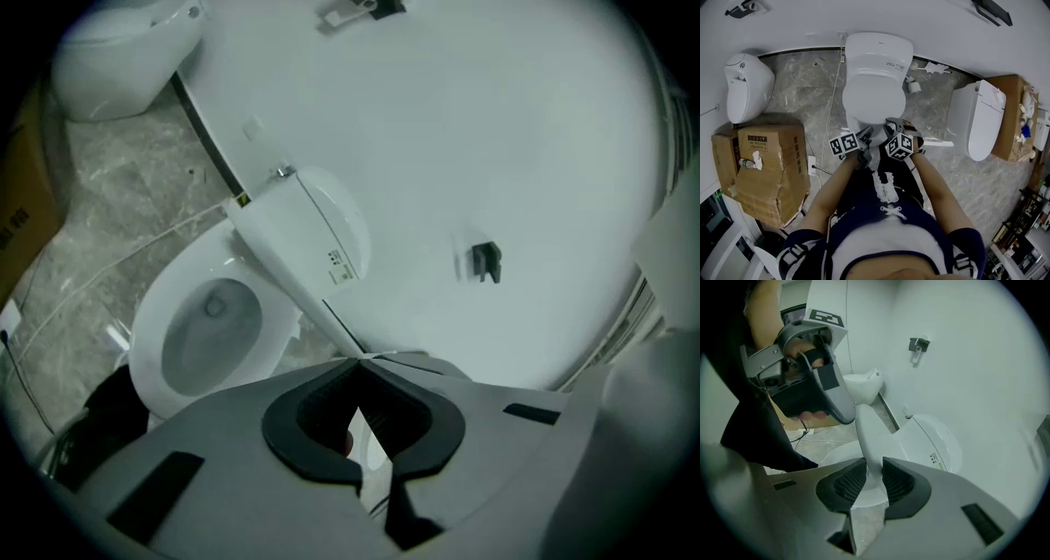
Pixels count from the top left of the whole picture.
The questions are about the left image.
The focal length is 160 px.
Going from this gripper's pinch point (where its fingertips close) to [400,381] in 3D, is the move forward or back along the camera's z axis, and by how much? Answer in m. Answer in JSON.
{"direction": "back", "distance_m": 0.035}

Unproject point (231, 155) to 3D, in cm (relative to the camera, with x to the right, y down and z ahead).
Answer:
(-62.2, -63.0, 60.4)

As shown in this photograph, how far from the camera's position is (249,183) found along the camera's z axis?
2.272ft

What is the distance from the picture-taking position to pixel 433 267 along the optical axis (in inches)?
29.75

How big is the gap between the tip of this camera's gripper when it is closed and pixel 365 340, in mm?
1320

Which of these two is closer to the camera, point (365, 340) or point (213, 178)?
point (213, 178)

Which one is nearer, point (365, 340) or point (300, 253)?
point (300, 253)

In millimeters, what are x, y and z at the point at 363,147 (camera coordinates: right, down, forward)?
(33, -478, 512)

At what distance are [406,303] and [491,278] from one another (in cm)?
47.2

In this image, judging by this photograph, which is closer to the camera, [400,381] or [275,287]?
[400,381]

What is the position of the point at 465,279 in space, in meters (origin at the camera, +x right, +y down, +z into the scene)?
(0.558, 0.002, 0.744)

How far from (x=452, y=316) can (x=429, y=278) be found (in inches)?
13.89

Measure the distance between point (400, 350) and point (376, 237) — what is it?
1.031 metres

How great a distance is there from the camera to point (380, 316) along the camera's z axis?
1.090 m

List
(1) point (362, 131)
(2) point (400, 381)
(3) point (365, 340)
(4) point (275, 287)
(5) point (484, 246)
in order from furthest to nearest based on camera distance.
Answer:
1. (3) point (365, 340)
2. (5) point (484, 246)
3. (1) point (362, 131)
4. (4) point (275, 287)
5. (2) point (400, 381)

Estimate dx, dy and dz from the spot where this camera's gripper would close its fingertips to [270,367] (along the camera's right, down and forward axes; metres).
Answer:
(-0.215, 0.164, 0.246)

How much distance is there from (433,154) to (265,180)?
735mm

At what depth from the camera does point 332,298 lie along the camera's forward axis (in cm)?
109.3

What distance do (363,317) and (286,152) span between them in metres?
1.047

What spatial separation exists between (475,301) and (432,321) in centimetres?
29.3

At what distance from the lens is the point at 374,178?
573mm

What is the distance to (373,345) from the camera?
4.500 ft

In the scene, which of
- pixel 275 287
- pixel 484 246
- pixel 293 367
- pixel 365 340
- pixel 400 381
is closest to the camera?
pixel 400 381

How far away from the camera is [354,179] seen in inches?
23.49

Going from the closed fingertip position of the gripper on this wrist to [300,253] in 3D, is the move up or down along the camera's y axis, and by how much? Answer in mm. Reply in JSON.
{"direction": "up", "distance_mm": 133}

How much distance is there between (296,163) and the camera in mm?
596

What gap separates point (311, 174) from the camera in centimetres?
36.9
